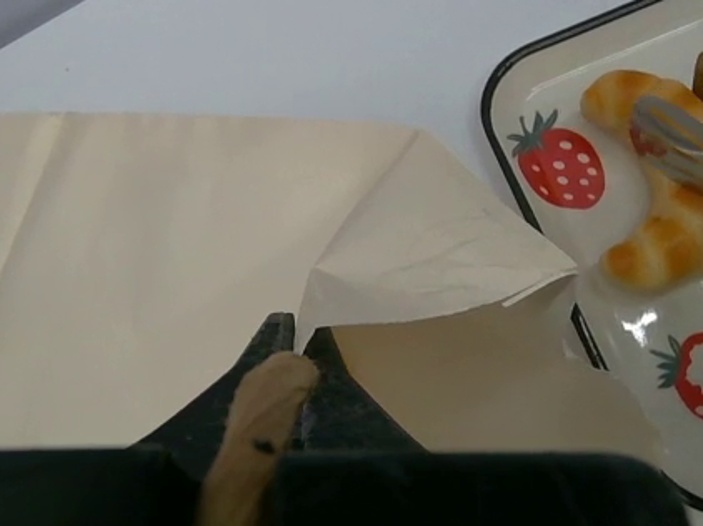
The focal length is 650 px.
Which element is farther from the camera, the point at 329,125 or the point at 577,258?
the point at 329,125

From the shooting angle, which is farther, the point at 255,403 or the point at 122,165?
the point at 122,165

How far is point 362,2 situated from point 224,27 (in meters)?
0.096

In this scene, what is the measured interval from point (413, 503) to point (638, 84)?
13.96 inches

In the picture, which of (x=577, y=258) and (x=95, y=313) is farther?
(x=95, y=313)

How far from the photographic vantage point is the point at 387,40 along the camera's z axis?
16.24 inches

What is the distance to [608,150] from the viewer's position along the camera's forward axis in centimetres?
36.3

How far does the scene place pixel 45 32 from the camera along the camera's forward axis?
18.52 inches

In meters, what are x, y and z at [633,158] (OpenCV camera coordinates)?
(0.154, -0.057, 0.359)

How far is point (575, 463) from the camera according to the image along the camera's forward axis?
0.113 ft

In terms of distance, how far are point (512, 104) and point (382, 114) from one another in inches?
3.01

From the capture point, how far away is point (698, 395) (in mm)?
322

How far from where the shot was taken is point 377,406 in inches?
3.70

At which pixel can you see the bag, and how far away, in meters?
(120, 250), 0.393 meters

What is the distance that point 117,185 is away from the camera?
1.347 feet

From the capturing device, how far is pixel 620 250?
1.070ft

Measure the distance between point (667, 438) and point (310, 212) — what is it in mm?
219

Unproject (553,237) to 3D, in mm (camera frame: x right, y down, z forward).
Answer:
(108, -14, 354)
